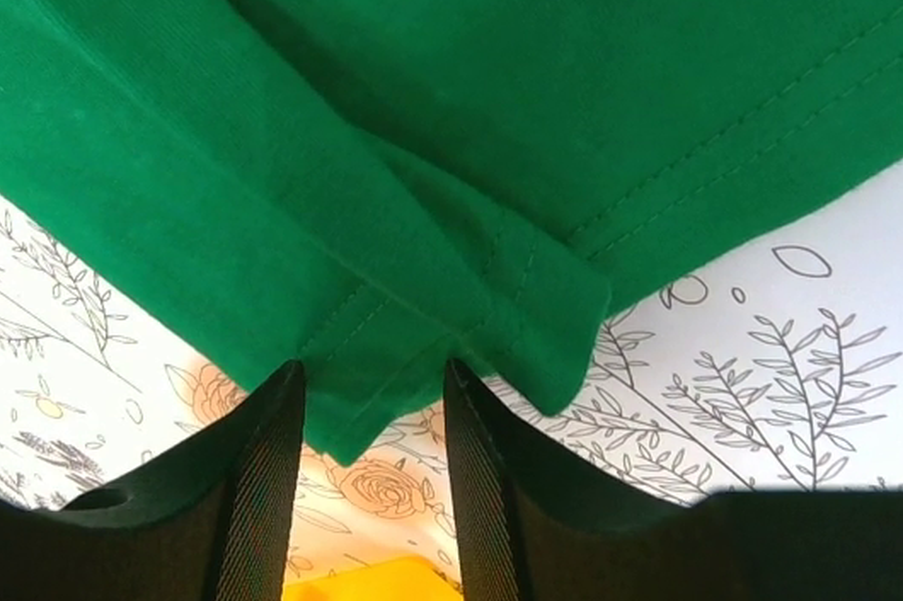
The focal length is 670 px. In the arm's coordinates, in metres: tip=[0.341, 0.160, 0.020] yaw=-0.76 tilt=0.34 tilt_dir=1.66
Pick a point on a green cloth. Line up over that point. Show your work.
Green cloth: pixel (372, 126)
Spot straight below the gripper: (374, 369)
Offset right in the picture ≈ -0.001 m
Offset up in the picture ≈ 0.057 m
Picture right, in the arm's axes = (cos(yaw), sin(yaw)) = (cos(-0.76), sin(-0.76)) = (0.725, -0.689)
Picture up, in the arm's axes = (-sin(yaw), cos(yaw)) = (0.689, 0.725)
Move = offset right * picture right + offset up * picture up = -0.001 * (0.725, -0.689) + 0.057 * (0.689, 0.725) = (0.039, 0.042) m
New position = tip + move = (0.341, 0.160) + (0.039, 0.042) = (0.380, 0.202) m
Length of the move = sqrt(0.039^2 + 0.042^2) = 0.057 m
Lined up to begin with (within 0.02 m)? 0.057 >= 0.02, so no
